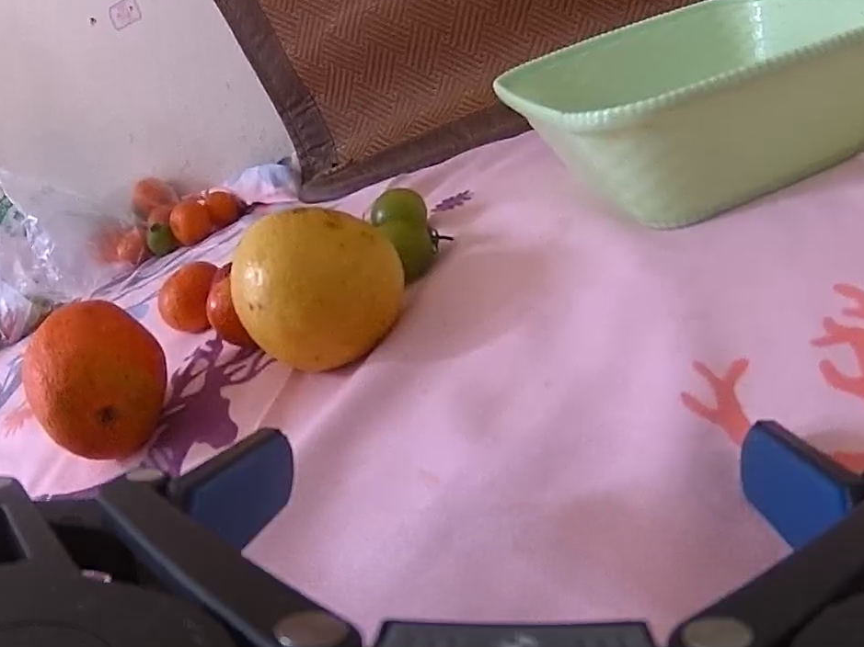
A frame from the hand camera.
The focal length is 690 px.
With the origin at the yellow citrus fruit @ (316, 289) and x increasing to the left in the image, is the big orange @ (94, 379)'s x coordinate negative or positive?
positive
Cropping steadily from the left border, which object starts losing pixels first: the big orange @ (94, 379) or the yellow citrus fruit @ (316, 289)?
the big orange
